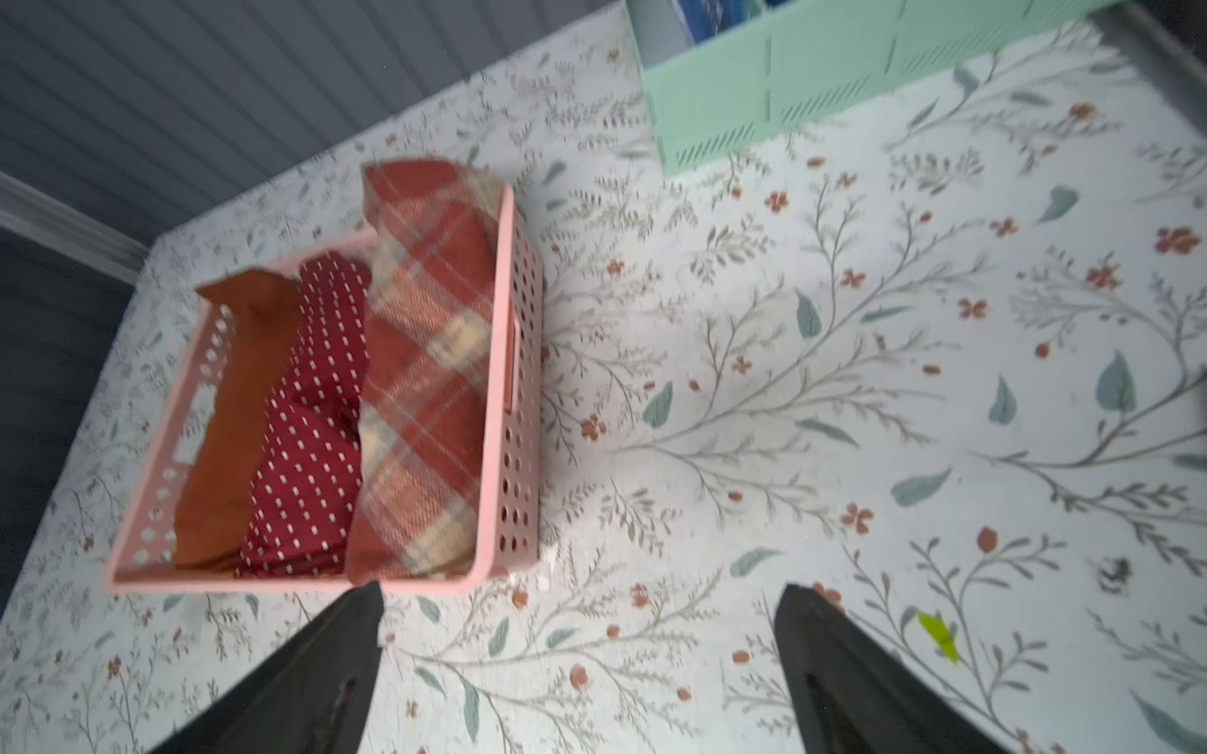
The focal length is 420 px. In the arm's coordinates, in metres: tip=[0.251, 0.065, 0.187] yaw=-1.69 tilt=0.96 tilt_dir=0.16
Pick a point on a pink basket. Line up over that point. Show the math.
Pink basket: pixel (140, 569)
Where the gripper would land: (703, 598)
Gap right in the picture ≈ -0.433 m
Gap up in the picture ≈ 0.014 m
Picture right, in the arm's axes = (cos(yaw), sin(yaw)) = (cos(-1.69), sin(-1.69)) = (-0.119, -0.993)
Picture up, in the arm's axes = (-sin(yaw), cos(yaw)) = (0.993, -0.119)
Move = gap right * picture right + gap up * picture up = -0.433 * (-0.119, -0.993) + 0.014 * (0.993, -0.119) = (0.065, 0.428) m
New position = tip + move = (0.251, 0.065) + (0.065, 0.428) = (0.316, 0.493) m
Length of the move = sqrt(0.065^2 + 0.428^2) = 0.433 m
Lined up already (within 0.02 m)? 0.433 >= 0.02, so no
